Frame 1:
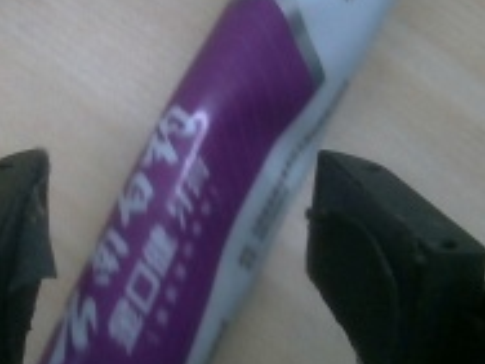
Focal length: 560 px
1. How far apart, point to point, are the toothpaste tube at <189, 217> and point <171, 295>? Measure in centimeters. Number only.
1.5
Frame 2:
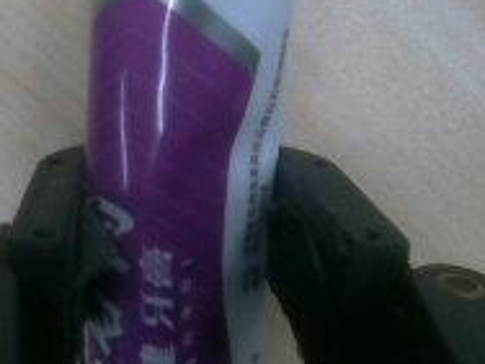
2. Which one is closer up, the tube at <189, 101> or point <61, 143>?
tube at <189, 101>
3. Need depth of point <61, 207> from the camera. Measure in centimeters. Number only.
7.3
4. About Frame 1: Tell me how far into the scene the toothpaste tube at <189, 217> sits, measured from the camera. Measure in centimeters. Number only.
10.7
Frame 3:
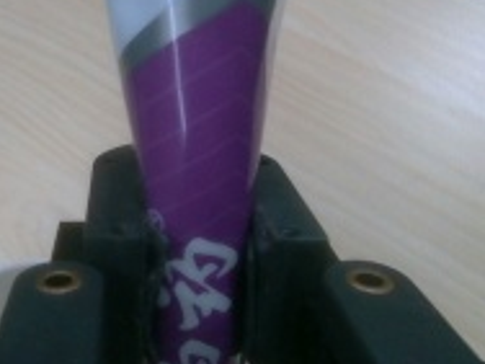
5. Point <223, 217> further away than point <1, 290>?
no
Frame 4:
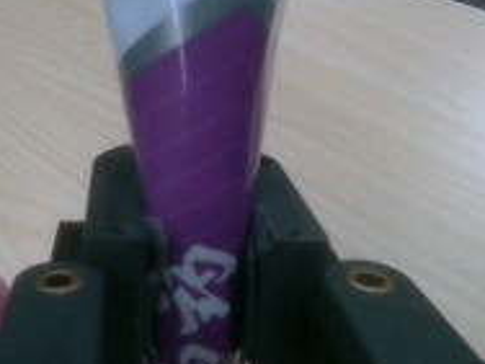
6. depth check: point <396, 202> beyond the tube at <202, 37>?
yes
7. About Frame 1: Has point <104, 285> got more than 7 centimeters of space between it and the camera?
yes
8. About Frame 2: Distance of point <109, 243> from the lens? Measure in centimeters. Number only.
7.8
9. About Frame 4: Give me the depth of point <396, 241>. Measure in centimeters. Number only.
31.2
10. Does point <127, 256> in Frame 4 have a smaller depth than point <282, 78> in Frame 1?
yes
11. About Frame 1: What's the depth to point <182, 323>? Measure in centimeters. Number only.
10.7
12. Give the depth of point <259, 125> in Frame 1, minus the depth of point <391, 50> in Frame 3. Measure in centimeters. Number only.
-29.1
